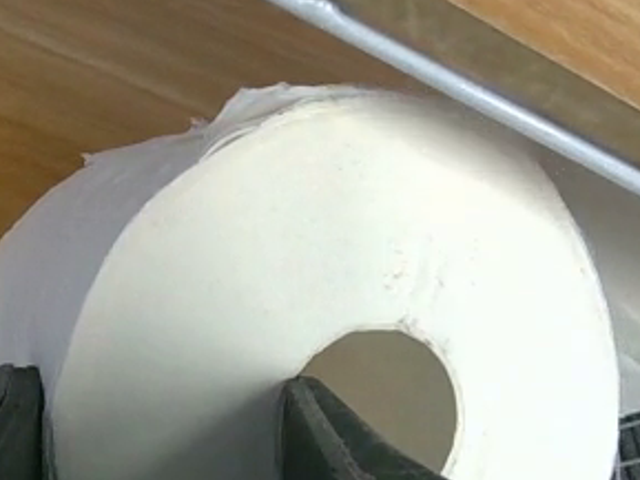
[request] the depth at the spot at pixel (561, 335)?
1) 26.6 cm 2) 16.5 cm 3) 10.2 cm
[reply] 2
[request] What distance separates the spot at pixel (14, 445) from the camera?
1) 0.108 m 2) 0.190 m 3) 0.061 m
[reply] 1
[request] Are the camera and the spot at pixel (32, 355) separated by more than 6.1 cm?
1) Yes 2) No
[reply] 1
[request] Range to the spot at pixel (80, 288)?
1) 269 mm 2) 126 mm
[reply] 2
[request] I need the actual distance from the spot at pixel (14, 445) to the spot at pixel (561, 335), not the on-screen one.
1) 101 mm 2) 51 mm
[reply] 1
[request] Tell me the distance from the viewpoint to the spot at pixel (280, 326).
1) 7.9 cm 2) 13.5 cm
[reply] 2
